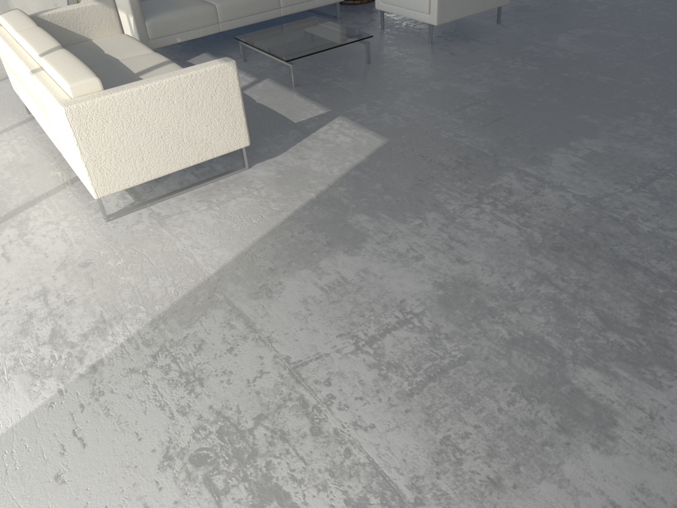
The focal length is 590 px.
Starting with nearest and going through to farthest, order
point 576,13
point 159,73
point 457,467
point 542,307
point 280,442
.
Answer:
point 457,467 → point 280,442 → point 542,307 → point 159,73 → point 576,13

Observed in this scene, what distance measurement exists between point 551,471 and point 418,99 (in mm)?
2625

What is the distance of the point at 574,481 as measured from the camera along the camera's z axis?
1.56 metres

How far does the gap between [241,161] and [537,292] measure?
1.75 metres

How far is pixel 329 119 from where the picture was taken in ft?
11.7

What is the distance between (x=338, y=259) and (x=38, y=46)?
1895 mm

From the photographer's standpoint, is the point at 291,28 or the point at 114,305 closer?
the point at 114,305

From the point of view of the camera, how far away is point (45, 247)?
8.70 feet

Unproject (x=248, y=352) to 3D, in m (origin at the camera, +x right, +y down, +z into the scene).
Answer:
(-0.31, 0.34, 2.03)

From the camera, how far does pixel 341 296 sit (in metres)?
2.23

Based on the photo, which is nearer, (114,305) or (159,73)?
(114,305)

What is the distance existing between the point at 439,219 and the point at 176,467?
1.50 m

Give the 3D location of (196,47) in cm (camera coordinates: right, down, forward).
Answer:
(-119, -172, 491)

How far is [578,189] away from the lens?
272 cm

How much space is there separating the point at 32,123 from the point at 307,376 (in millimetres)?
2973

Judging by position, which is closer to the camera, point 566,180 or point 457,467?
point 457,467

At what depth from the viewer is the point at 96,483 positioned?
1659 mm

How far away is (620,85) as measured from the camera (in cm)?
365

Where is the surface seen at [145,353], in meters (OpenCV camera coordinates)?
(-0.68, 0.35, 2.06)

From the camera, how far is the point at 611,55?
4082mm

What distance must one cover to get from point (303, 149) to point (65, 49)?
4.16 ft

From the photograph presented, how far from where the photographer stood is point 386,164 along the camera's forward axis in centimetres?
305

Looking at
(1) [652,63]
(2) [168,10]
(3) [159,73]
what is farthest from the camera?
(2) [168,10]
